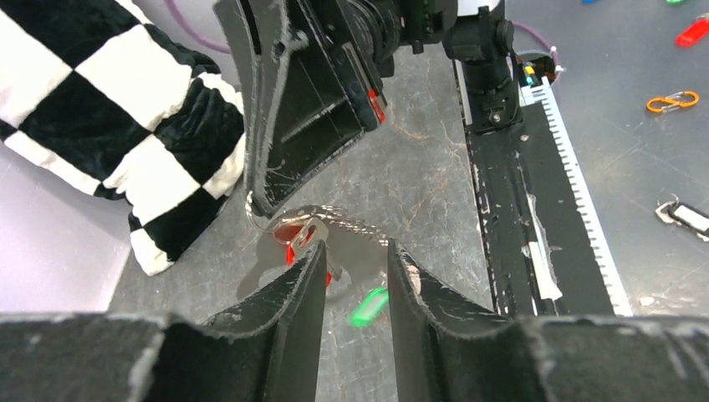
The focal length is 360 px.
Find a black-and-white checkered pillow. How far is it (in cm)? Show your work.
Pixel: (121, 109)
Edges: (51, 171), (169, 40)
Apparent size = sqrt((169 - 51)**2 + (171 - 40)**2) = 176 px
Physical size ~ 31.0 cm
Distance from the camera = focal length * physical size / apparent size = 360 * 31.0 / 176 = 63.4 cm
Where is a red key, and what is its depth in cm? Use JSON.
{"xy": [690, 37], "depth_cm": 48.1}
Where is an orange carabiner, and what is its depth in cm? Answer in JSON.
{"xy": [673, 100], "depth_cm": 44.8}
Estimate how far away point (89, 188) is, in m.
0.650
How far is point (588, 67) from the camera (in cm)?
52.7
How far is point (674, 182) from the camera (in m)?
0.404
